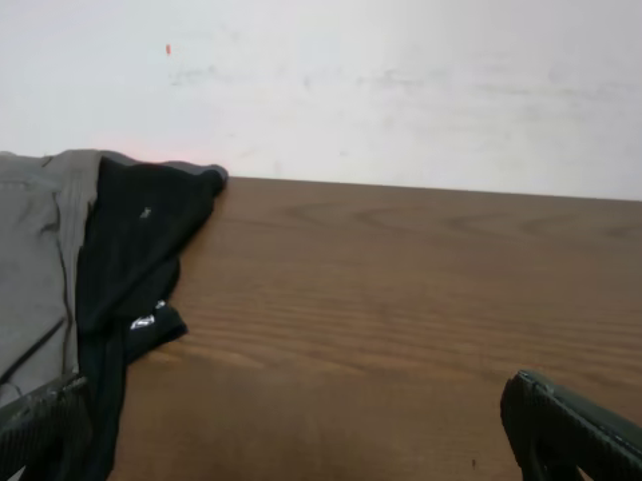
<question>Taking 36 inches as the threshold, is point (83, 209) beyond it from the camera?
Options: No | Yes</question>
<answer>No</answer>
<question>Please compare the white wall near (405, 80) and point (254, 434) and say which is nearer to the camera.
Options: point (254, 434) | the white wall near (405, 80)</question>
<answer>point (254, 434)</answer>
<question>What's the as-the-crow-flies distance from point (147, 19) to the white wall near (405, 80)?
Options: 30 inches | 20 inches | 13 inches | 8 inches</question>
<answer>13 inches</answer>
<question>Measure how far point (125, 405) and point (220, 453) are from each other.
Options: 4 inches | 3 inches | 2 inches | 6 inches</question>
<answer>3 inches</answer>
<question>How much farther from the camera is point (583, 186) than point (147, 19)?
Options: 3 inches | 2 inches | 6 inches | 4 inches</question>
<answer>4 inches</answer>
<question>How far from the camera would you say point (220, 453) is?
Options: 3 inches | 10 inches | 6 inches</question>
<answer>10 inches</answer>
